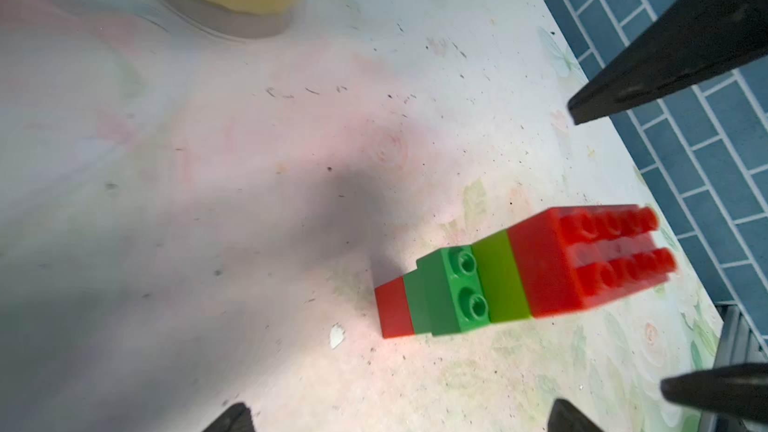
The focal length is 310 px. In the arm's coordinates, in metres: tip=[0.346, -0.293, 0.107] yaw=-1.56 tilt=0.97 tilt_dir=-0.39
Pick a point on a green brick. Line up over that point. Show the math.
Green brick: pixel (497, 269)
Where the gripper would land: (314, 389)
Error right in the picture ≈ 0.031 m
Error up in the picture ≈ 0.041 m
Picture right, in the arm's axes = (cos(yaw), sin(yaw)) = (cos(-1.56), sin(-1.56)) = (0.011, -1.000)
Picture up, in the arm's axes = (-sin(yaw), cos(yaw)) = (1.000, 0.011)
Move = error right × picture right + error up × picture up = 0.031 × (0.011, -1.000) + 0.041 × (1.000, 0.011) = (0.041, -0.031) m
Goal = tip + move = (0.346, -0.293) + (0.041, -0.031) = (0.387, -0.324) m
Distance to move = √(0.041² + (-0.031)²) = 0.051 m
Lined up already (within 0.02 m)? 0.051 ≥ 0.02, so no
